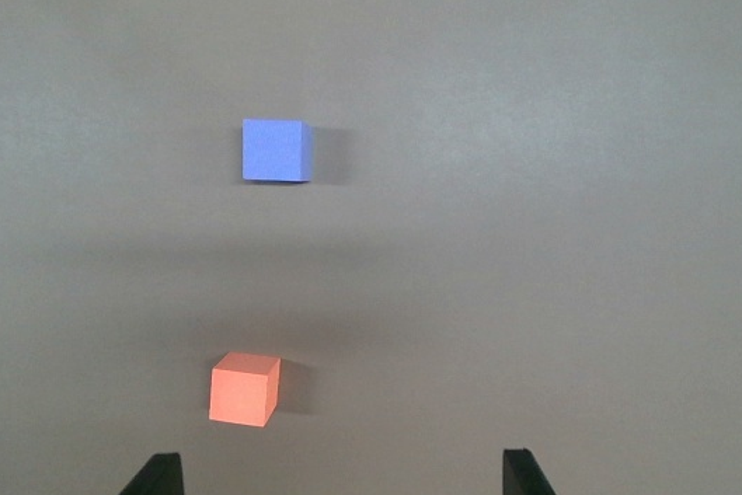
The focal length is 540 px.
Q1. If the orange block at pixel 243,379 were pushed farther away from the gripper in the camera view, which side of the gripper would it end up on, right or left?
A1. Left.

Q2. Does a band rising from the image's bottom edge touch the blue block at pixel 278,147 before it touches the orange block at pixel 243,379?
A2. No.

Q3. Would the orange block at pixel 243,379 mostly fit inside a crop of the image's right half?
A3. No.

